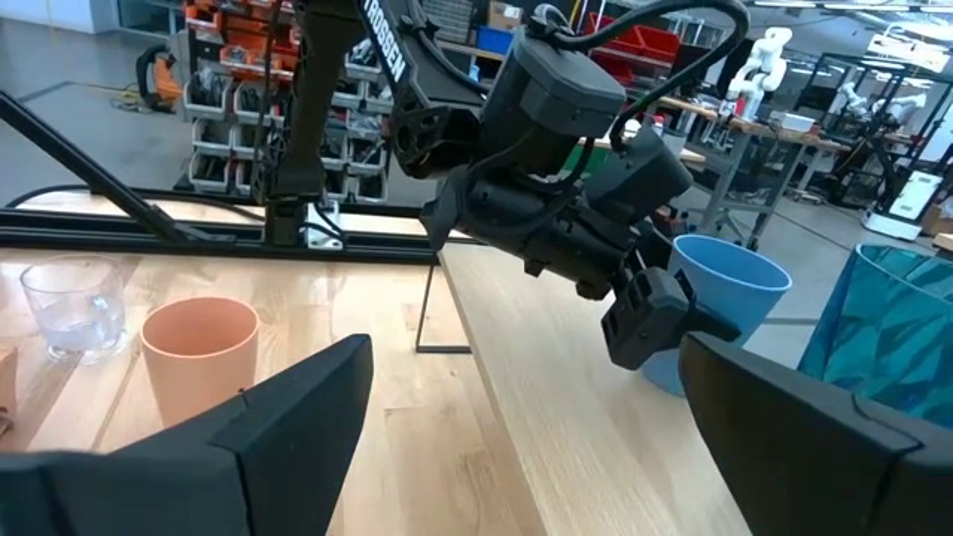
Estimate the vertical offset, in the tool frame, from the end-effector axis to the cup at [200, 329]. 4.7 in down.
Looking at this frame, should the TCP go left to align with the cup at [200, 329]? Yes.
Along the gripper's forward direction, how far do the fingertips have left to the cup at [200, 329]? 9.4 in.
